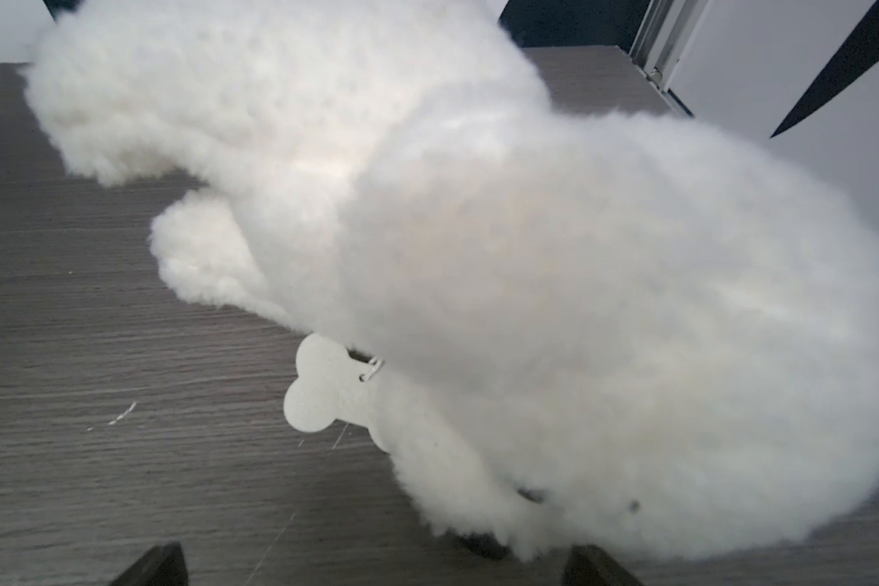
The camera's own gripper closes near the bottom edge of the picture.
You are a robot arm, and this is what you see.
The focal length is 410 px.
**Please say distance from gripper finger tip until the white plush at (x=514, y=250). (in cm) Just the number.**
7.3

